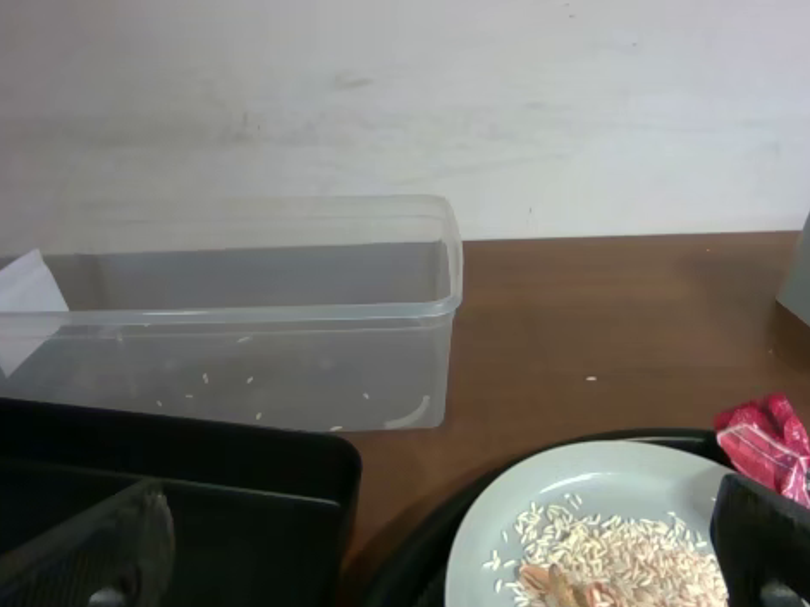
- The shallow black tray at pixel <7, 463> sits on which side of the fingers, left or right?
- left
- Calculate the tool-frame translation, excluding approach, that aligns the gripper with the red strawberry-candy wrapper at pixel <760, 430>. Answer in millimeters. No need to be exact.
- right by 175 mm and down by 122 mm
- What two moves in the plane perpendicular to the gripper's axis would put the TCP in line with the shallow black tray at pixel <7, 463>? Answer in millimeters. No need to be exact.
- left by 266 mm and down by 160 mm
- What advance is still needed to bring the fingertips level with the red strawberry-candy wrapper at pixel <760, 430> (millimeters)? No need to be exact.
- 175 mm
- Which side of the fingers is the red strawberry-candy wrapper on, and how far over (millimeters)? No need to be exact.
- right by 175 mm
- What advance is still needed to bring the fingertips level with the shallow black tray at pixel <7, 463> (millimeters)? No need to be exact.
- 190 mm
